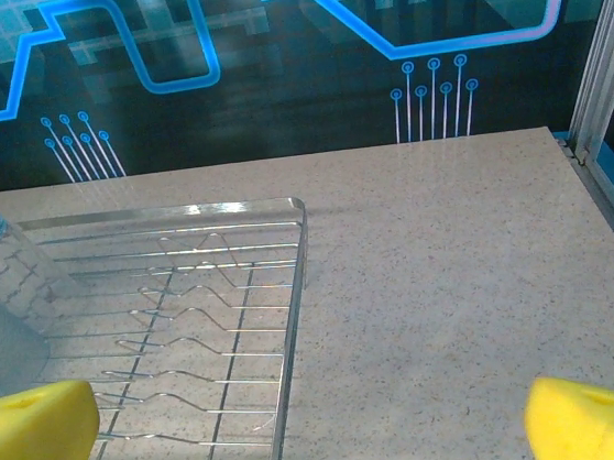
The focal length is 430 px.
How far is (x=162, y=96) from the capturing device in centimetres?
69.2

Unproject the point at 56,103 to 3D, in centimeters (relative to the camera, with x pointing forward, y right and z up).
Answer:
(71.5, -41.8, 21.0)

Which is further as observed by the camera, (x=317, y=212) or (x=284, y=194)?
(x=284, y=194)

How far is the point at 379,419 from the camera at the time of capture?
15.46 inches

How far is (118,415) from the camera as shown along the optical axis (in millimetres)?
434

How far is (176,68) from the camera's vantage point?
2.166ft

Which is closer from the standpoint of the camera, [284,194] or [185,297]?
[185,297]

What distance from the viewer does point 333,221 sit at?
0.602m

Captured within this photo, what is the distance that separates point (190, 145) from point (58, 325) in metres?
0.356

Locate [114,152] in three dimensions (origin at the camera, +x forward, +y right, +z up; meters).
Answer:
(0.770, -0.344, 0.139)

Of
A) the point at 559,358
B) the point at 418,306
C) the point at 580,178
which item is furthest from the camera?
the point at 580,178

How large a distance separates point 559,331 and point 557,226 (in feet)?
0.511

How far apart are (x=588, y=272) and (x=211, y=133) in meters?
0.575

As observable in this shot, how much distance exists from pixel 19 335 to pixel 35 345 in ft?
0.088

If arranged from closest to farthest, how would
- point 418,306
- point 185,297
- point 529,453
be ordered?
point 529,453 < point 418,306 < point 185,297

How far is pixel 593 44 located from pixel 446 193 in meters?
0.274

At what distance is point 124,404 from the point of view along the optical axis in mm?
450

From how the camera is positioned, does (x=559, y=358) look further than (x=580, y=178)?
No

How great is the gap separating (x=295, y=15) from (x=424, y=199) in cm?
31.0

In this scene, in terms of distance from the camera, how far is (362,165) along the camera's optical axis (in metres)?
0.687

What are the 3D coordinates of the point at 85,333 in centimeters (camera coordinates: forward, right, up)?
(53.3, -27.9, -13.1)

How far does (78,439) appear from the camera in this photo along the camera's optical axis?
8.6cm

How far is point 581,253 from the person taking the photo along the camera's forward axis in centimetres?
48.8
